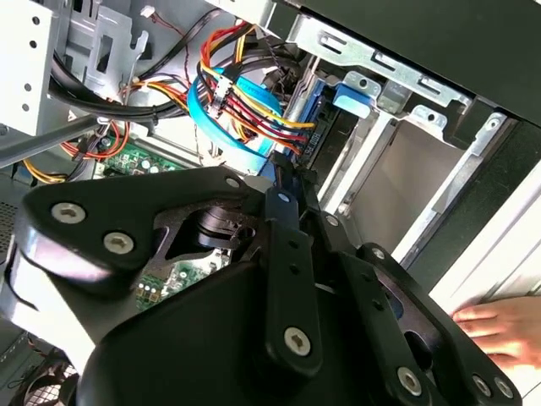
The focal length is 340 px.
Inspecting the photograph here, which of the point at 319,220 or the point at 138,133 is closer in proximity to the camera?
the point at 319,220

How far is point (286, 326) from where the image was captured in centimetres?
6.6

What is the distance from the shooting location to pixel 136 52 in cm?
25.1

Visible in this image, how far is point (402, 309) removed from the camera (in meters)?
0.104

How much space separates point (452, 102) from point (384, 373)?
0.439 feet

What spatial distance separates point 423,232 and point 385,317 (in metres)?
0.107

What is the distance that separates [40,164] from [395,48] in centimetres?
36.9

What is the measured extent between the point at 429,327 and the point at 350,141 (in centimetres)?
10.3

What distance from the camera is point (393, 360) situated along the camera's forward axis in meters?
0.068

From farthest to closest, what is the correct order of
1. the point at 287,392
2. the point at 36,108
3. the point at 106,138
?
the point at 106,138, the point at 36,108, the point at 287,392

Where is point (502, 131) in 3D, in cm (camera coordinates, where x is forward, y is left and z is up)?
(14.9, -10.5, 3.1)

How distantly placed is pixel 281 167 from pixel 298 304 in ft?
0.281

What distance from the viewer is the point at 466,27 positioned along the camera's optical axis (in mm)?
130

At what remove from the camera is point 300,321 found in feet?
0.225

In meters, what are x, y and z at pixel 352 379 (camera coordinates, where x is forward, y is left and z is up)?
(0.069, -0.017, -0.037)

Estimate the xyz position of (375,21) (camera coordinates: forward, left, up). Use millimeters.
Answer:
(131, -42, 71)

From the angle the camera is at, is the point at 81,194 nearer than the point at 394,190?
Yes

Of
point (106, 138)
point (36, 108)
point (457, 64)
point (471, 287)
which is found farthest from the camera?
point (471, 287)

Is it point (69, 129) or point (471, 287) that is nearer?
point (69, 129)

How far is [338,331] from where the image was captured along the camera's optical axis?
0.080 metres

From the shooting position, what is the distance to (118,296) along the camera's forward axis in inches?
2.71

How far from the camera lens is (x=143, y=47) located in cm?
25.0

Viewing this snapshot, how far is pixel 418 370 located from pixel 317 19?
129mm
